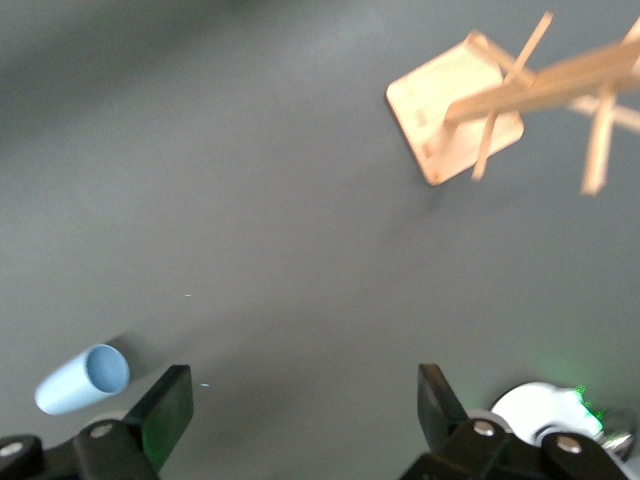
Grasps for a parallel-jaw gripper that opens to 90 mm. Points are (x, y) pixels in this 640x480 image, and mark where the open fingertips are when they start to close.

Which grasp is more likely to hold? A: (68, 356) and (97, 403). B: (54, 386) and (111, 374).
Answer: A

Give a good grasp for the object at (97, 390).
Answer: [[60, 361], [95, 405]]

